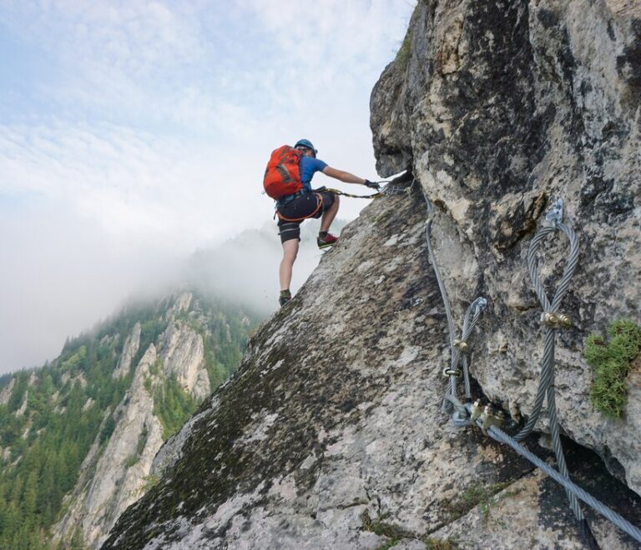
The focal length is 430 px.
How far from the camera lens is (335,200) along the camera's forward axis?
34.1ft

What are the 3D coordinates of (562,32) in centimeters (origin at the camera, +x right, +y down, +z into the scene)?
(167, -168, 298)

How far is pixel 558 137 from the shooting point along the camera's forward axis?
317 cm

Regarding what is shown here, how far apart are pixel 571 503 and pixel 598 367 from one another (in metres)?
0.84

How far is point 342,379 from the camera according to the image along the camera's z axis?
4805 millimetres

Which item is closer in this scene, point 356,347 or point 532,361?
point 532,361

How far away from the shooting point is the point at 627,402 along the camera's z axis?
2.32 meters

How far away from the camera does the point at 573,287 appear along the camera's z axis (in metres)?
2.76

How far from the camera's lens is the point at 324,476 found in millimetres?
3812

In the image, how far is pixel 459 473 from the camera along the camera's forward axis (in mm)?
3273

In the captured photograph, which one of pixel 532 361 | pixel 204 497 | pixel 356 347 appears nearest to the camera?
pixel 532 361

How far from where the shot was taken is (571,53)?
2922 millimetres

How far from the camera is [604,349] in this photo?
7.96 feet

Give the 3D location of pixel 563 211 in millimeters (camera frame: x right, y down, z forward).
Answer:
(1644, -431, 2908)

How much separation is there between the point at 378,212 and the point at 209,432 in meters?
5.17

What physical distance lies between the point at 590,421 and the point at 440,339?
2006mm

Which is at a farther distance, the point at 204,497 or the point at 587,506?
the point at 204,497

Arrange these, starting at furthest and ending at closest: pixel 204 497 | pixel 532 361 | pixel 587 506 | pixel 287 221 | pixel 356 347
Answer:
pixel 287 221 > pixel 356 347 > pixel 204 497 > pixel 532 361 > pixel 587 506

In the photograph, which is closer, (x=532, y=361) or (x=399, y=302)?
(x=532, y=361)

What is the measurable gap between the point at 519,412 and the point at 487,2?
3.68m

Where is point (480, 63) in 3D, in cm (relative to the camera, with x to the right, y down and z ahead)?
(152, -202, 411)

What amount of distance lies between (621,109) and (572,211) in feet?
2.11

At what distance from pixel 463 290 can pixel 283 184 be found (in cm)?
592
